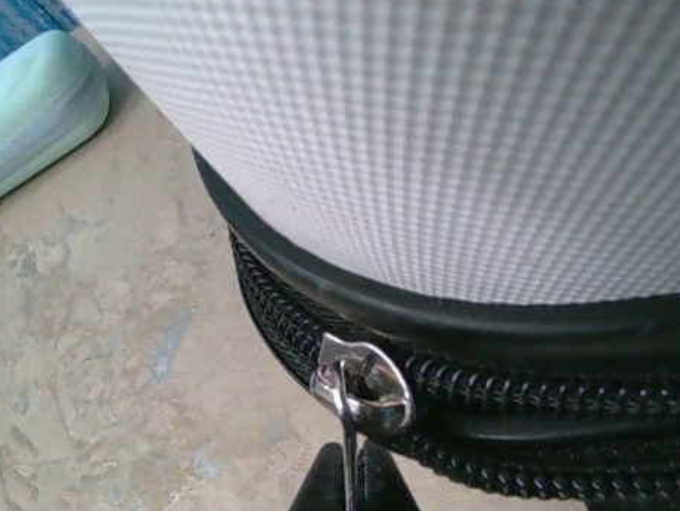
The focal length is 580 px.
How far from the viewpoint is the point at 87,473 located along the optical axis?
0.722 ft

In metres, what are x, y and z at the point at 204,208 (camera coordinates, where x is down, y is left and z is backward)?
(-0.021, 0.063, -0.270)

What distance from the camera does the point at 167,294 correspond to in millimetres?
252

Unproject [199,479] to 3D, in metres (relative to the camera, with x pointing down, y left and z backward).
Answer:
(0.077, 0.049, -0.198)

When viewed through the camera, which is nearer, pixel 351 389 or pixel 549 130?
pixel 549 130

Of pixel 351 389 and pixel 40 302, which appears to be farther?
pixel 40 302

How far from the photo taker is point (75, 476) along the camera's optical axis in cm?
22.2

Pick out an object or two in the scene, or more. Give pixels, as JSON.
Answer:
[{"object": "black zipper band", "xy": [581, 412]}]

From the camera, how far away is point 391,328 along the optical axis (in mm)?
73

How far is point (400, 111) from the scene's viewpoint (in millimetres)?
49

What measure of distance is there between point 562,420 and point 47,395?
9.63 inches

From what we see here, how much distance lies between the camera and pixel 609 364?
62 millimetres

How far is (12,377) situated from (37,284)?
0.051m

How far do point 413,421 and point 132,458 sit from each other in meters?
0.173

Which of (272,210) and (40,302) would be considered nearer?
(272,210)

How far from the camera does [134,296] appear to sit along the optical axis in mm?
260

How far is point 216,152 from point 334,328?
0.030 meters

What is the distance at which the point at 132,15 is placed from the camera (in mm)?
52
